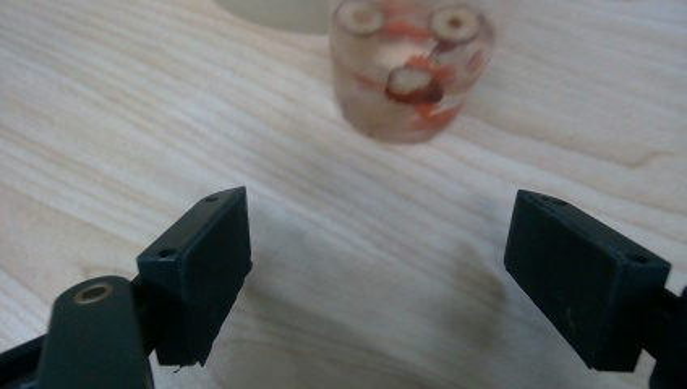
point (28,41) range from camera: 14.9 centimeters
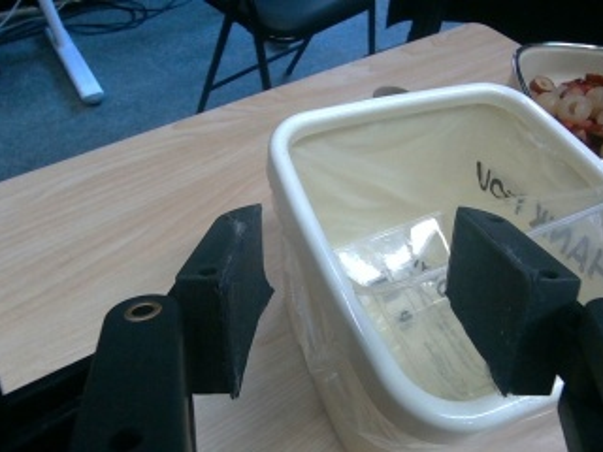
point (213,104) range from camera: 136.1 centimeters
